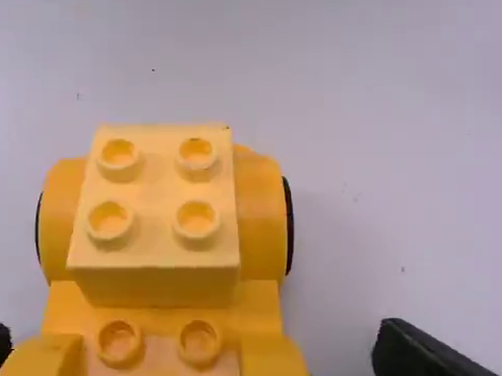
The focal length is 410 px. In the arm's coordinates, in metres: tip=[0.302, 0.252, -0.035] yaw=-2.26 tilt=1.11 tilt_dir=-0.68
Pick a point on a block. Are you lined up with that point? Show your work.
Block: at (155, 238)
Spot straight below the gripper: (195, 345)
Gap right in the picture ≈ -0.006 m
Gap up in the picture ≈ 0.009 m
Picture right, in the arm's axes = (cos(yaw), sin(yaw)) = (cos(-2.26), sin(-2.26)) = (-0.636, -0.772)
Picture up, in the arm's axes = (-sin(yaw), cos(yaw)) = (0.772, -0.636)
Move = gap right · picture right + gap up · picture up = -0.006 · (-0.636, -0.772) + 0.009 · (0.772, -0.636) = (0.011, -0.001) m
Goal = tip + move = (0.302, 0.252) + (0.011, -0.001) = (0.313, 0.251) m
Length of the move = √(0.011² + (-0.001)²) = 0.011 m
Lined up (within 0.02 m)? 0.011 < 0.02, so yes
